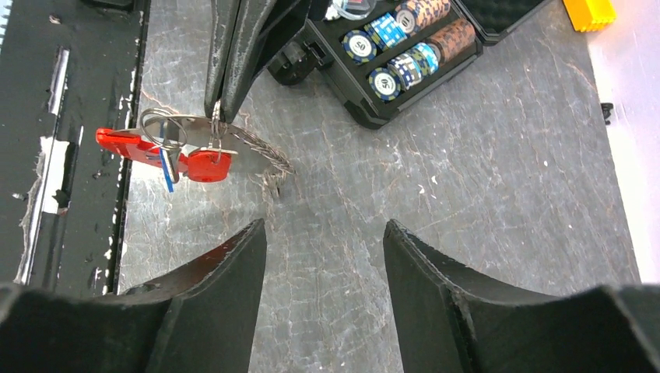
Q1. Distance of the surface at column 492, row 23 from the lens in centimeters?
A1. 44.5 centimetres.

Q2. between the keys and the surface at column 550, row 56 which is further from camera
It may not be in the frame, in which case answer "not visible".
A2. The surface at column 550, row 56.

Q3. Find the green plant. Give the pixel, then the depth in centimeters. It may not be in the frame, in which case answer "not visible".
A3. not visible

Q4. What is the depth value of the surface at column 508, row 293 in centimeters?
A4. 7.1 centimetres.

